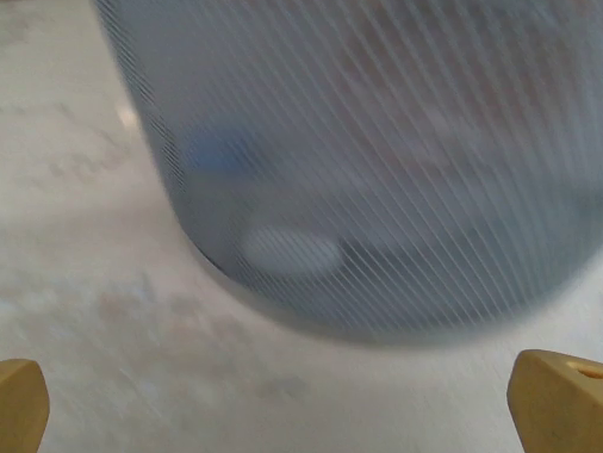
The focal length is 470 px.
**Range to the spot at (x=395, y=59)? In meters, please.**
0.091

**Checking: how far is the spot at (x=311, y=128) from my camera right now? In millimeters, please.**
104

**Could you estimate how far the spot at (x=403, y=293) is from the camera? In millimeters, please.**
152

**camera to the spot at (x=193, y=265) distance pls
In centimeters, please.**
20.9

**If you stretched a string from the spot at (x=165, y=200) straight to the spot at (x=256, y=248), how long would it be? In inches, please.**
3.9

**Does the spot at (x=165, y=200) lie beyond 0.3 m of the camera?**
No.

